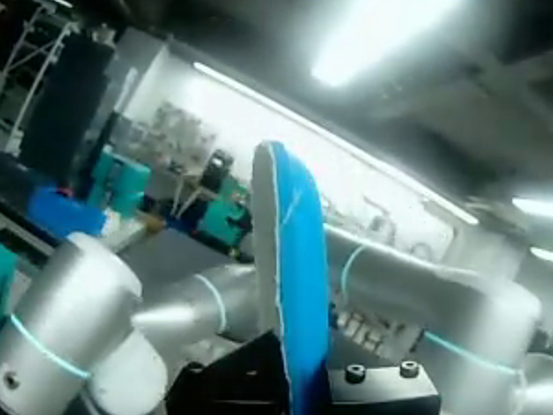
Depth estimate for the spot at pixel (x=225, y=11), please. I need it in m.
~4.669m

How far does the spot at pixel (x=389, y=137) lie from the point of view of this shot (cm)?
~580.3cm

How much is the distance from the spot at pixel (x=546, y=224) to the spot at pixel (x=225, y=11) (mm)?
~5952mm

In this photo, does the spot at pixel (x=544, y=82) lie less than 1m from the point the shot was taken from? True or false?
false

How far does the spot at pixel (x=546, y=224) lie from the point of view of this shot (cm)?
~534.4cm

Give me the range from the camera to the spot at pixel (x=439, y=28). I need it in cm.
~286.9cm

